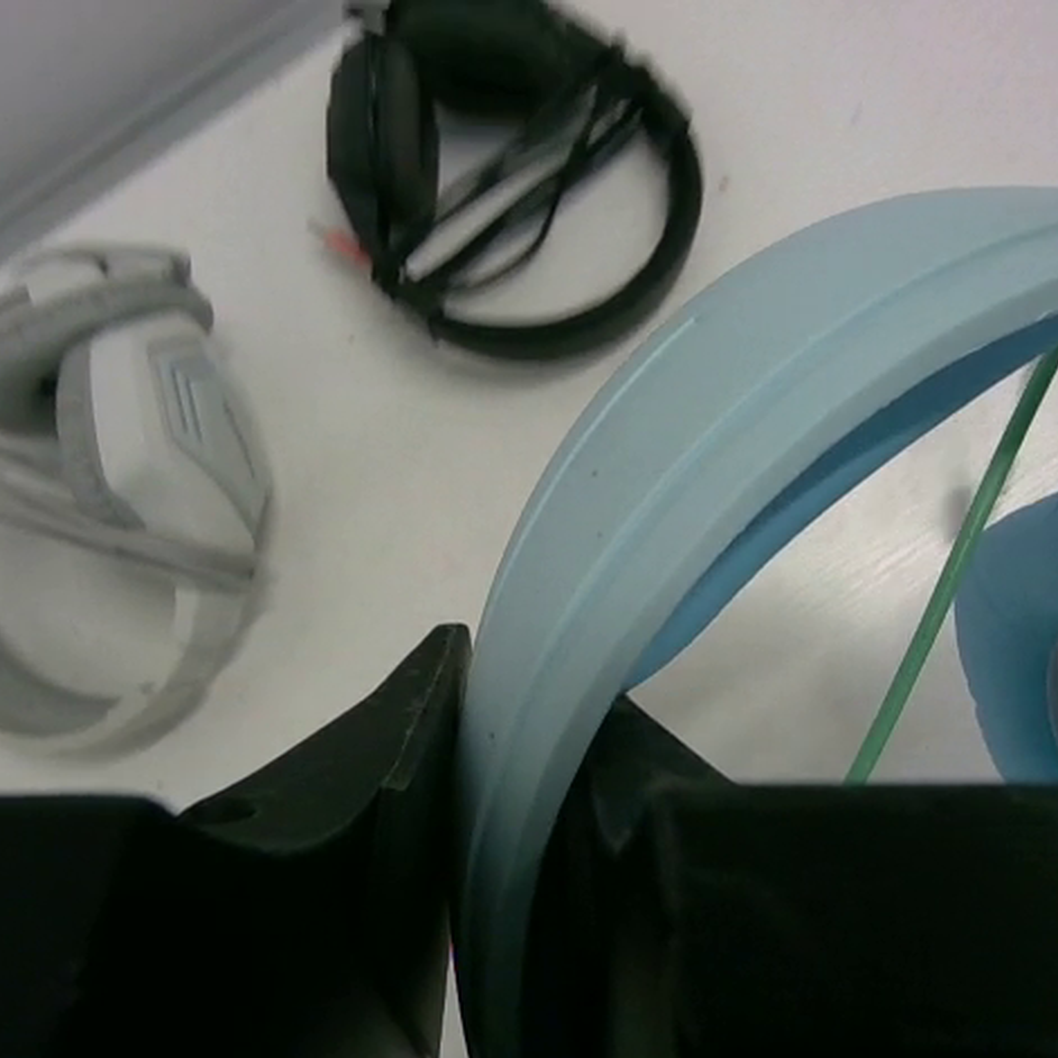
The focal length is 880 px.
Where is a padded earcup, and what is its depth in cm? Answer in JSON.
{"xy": [81, 470], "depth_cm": 35.3}
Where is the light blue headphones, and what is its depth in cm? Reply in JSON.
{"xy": [870, 324], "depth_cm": 8.2}
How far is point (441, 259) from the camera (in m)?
0.431
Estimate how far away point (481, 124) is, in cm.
44.6
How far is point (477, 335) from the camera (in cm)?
39.2
